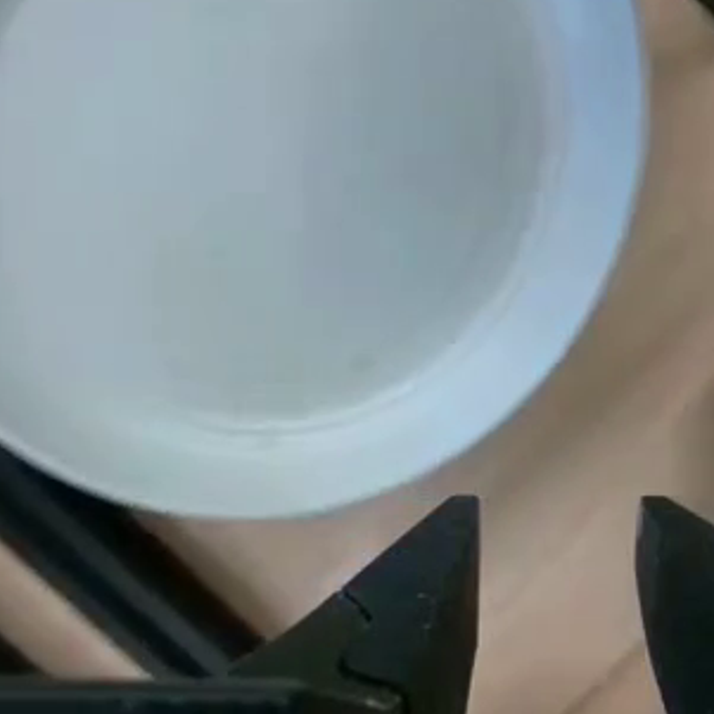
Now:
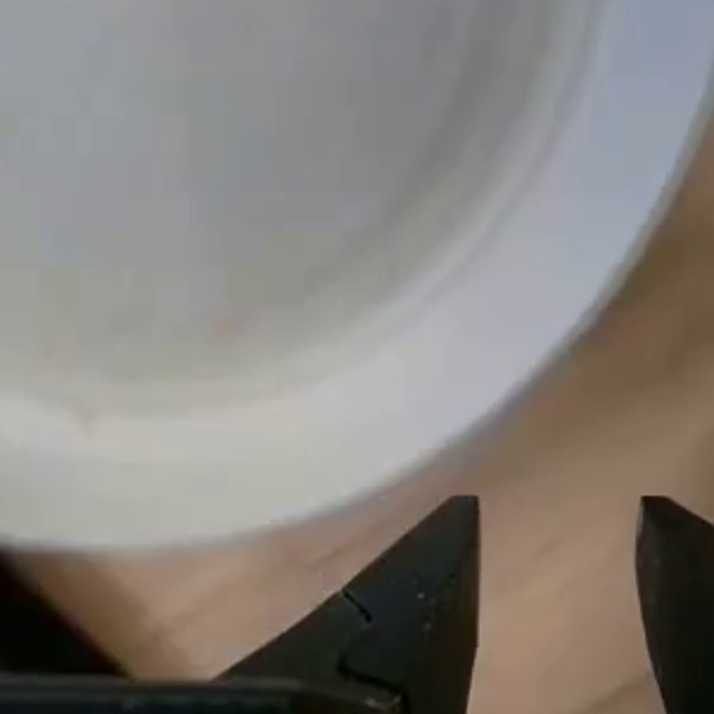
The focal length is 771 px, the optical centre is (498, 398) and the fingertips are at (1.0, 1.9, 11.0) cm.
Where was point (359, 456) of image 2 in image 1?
[440, 448]
